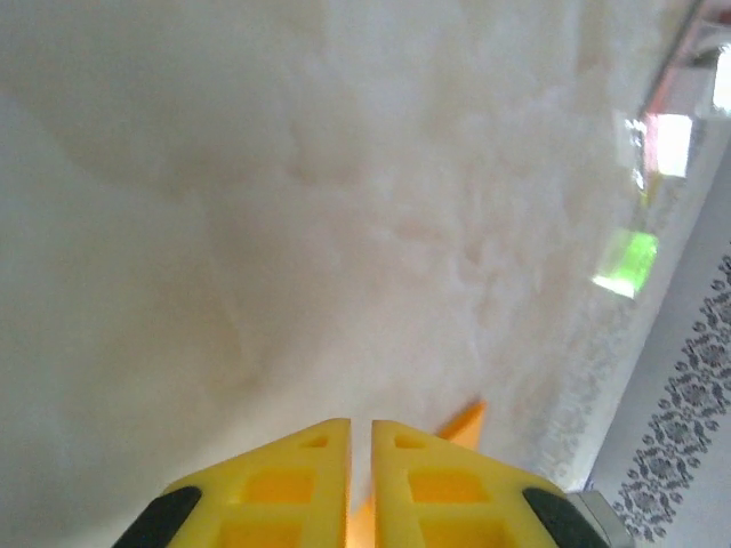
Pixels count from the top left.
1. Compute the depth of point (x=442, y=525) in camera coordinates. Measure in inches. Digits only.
2.3
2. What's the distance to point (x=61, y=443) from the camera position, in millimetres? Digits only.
68
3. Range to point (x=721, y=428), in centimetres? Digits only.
58.1
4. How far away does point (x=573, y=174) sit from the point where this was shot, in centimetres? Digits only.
18.6
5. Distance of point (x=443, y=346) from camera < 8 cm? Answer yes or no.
No
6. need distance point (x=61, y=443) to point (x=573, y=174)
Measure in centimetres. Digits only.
19.2
